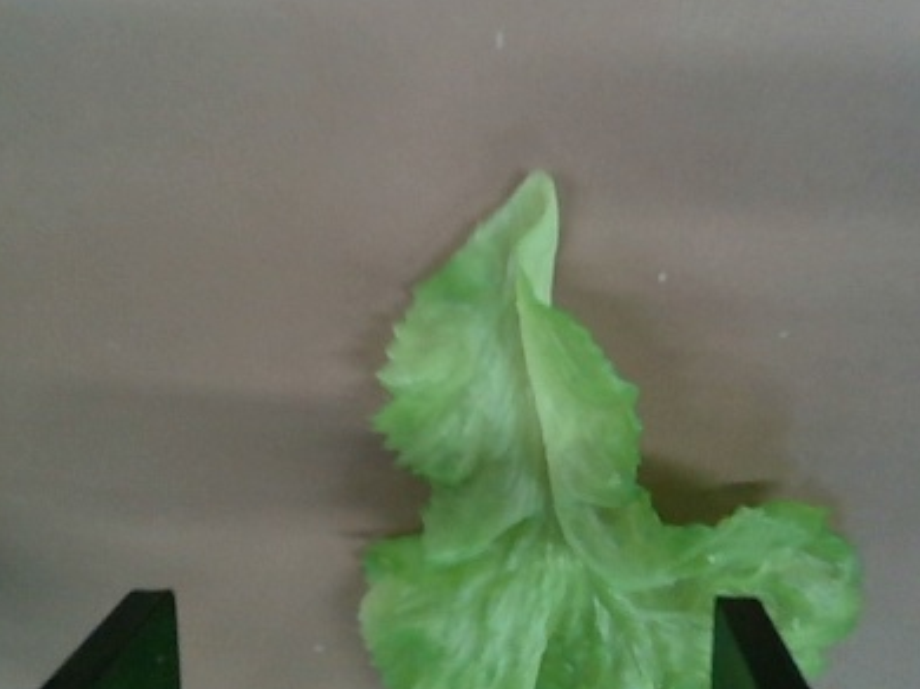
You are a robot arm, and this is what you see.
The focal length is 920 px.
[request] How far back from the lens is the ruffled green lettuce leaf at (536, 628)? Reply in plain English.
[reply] It's roughly 22.0 cm from the lens.
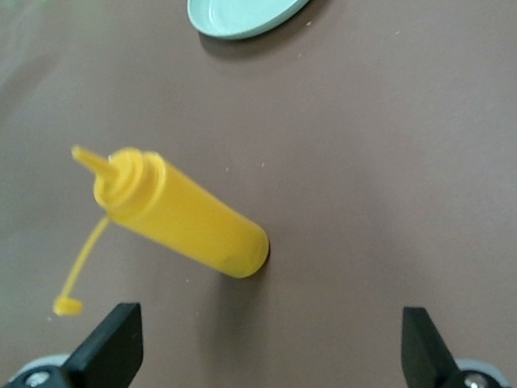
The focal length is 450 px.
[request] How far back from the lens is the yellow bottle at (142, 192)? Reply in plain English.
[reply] It's roughly 25.9 cm from the lens.
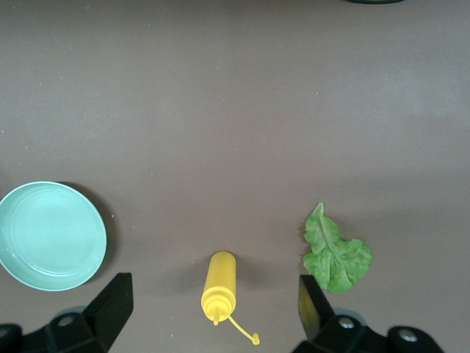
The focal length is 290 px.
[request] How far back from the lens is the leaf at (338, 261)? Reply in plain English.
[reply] It's roughly 51.1 cm from the lens.
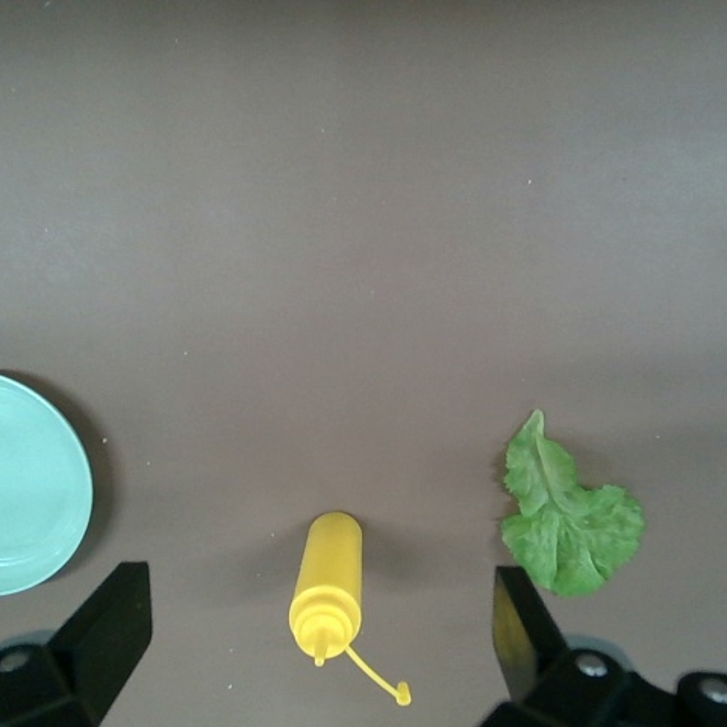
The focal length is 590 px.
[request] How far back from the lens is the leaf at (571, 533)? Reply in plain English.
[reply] It's roughly 50.8 cm from the lens.
